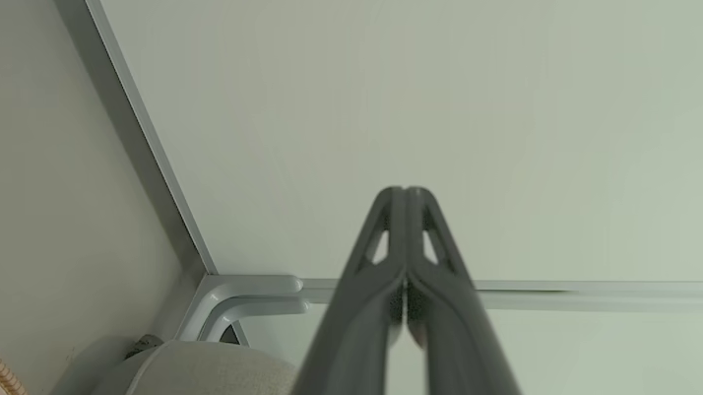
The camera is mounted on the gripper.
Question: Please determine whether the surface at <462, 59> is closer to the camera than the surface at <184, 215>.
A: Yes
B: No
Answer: A

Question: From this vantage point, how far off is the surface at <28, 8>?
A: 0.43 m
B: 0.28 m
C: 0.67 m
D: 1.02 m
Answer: C

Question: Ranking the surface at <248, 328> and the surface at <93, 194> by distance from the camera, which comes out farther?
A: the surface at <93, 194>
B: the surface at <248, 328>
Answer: B

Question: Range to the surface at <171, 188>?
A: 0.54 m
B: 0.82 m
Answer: B

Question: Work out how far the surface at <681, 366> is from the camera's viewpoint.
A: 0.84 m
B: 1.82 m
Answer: A

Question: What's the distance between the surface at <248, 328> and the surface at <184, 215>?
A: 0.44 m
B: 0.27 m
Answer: B

